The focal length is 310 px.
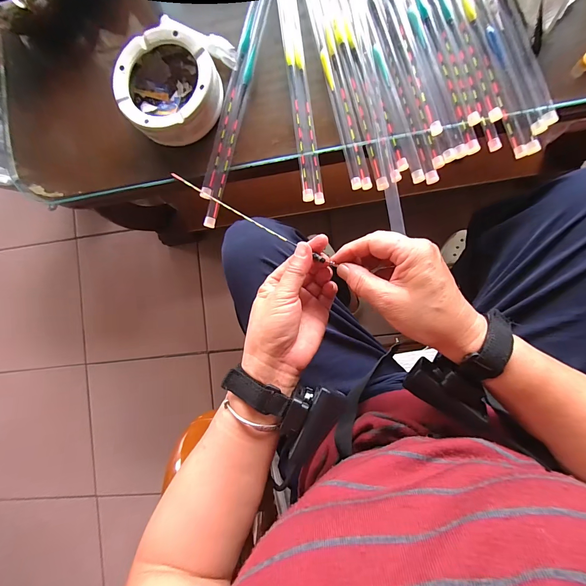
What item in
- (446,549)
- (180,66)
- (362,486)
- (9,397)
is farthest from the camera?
(9,397)

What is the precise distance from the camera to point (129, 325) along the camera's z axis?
994mm

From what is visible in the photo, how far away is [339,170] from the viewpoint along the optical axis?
42.7cm

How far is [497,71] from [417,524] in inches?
20.47

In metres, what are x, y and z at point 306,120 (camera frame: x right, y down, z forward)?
(0.019, -0.243, 0.433)

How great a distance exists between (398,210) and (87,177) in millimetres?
496

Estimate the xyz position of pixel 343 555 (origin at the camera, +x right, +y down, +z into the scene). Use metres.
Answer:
(0.028, 0.145, 0.170)

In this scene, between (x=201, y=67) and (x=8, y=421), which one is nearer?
(x=201, y=67)

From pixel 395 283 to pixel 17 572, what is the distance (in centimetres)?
165.8

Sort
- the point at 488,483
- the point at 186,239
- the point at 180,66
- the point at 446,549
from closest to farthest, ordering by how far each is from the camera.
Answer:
the point at 446,549, the point at 488,483, the point at 180,66, the point at 186,239

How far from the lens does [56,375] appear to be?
1218 millimetres

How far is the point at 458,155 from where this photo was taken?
1.332 feet

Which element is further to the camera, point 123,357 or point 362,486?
point 123,357

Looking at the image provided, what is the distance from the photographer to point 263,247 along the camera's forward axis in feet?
1.325

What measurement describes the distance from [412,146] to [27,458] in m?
1.578

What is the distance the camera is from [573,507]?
0.163 metres

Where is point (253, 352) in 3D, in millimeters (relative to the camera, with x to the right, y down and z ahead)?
(-36, 54, 282)

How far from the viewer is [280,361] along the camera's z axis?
0.938ft

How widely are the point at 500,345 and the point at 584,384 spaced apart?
0.072 m

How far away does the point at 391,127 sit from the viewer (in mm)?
423

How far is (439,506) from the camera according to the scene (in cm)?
18.4

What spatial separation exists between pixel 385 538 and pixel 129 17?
0.847m

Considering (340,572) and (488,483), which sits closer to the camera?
(340,572)
